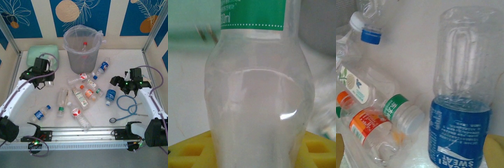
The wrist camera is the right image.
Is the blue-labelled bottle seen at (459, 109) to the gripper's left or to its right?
Right

